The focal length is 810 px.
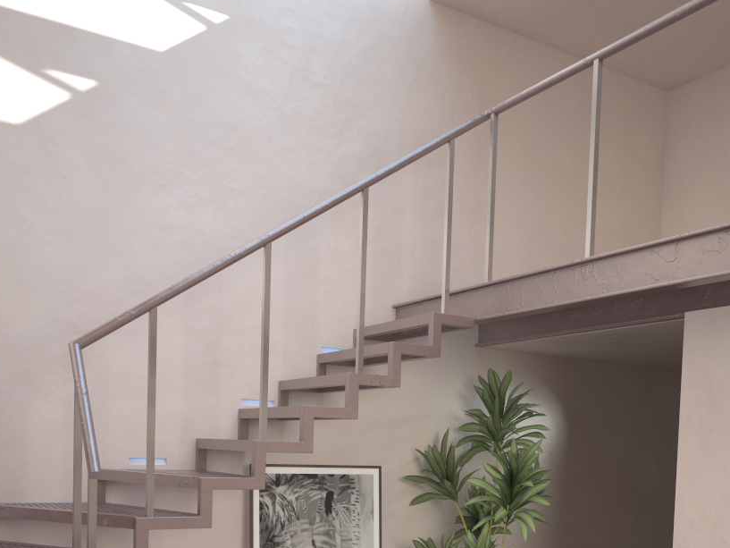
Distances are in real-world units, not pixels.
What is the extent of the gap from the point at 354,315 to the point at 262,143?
1.14 m

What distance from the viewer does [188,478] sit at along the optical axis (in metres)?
3.81

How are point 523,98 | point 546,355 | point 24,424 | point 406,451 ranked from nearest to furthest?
point 24,424 → point 523,98 → point 406,451 → point 546,355

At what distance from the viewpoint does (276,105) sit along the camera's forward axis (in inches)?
209

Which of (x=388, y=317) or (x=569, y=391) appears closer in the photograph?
(x=388, y=317)

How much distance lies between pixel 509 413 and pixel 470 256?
1.16 meters

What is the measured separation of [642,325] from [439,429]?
64.0 inches

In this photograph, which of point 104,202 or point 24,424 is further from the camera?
point 104,202

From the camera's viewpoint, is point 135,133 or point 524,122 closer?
point 135,133

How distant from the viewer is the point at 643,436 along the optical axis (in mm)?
6503

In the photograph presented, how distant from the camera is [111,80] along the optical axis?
483 centimetres

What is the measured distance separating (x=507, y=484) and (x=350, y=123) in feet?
8.17

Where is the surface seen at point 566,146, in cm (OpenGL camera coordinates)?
(151, 93, -646)

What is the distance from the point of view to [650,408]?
21.6ft

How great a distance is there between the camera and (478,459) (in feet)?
18.5

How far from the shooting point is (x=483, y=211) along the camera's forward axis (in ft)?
19.6

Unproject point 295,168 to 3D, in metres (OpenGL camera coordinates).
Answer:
(-0.42, 0.61, -5.30)

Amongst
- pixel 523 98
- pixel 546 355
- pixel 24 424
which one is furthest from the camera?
pixel 546 355

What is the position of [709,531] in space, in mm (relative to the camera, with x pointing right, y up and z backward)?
(1659, -1198, -3662)

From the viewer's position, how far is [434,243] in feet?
18.8

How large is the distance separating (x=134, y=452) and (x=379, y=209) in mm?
2224

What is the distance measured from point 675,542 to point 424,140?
316 cm

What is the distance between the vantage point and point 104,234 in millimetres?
4652
